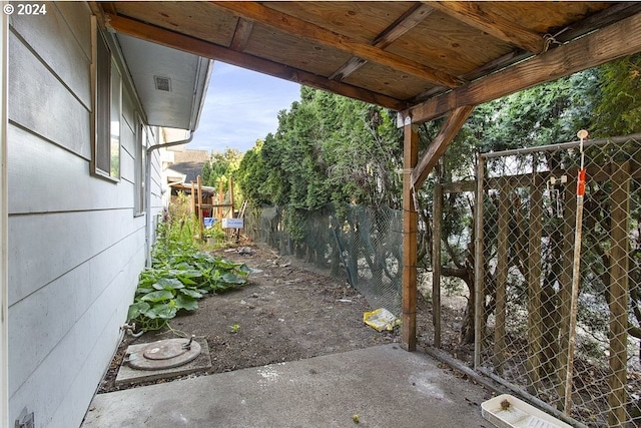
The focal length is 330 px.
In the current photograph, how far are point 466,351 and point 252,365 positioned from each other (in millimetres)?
1983

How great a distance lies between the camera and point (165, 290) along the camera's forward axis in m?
3.98

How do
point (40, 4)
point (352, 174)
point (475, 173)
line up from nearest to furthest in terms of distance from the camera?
point (40, 4) < point (475, 173) < point (352, 174)

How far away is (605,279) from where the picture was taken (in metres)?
2.17

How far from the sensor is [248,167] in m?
10.8

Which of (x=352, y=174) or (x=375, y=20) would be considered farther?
(x=352, y=174)

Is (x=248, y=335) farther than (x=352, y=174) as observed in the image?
No

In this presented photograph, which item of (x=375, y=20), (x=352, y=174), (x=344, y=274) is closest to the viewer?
(x=375, y=20)

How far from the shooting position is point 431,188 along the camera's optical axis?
358cm

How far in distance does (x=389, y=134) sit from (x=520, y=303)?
2195 mm

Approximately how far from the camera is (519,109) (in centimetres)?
288

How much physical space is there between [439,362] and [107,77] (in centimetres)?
352

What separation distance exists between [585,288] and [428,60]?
6.44 ft

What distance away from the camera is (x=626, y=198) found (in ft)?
5.87

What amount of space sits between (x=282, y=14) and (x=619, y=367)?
2686mm

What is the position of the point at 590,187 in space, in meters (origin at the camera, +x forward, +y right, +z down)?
(2.16, 1.78, -0.17)

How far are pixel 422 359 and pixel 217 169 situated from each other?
21598 millimetres

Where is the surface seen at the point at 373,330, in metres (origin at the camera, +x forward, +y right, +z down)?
(3.56, 0.57, 1.27)

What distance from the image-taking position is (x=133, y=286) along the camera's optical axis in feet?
12.8

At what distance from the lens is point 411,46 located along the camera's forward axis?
2.05 meters

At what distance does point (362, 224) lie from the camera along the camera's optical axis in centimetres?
470

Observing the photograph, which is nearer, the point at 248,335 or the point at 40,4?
the point at 40,4

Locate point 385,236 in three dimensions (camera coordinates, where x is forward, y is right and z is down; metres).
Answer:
(4.16, 0.82, 0.28)
